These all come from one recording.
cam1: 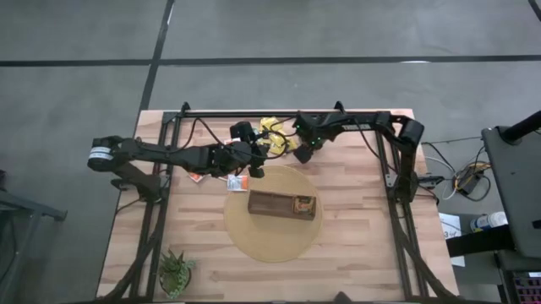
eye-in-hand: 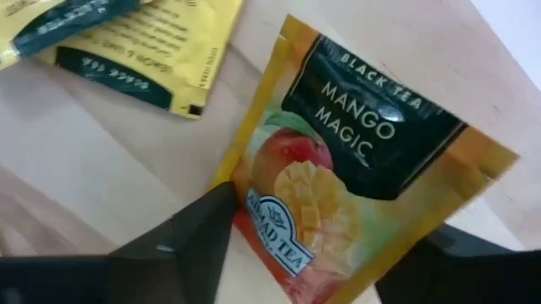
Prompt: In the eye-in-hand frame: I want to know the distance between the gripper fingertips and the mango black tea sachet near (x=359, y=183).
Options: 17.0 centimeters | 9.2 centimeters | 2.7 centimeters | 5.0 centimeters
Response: 5.0 centimeters

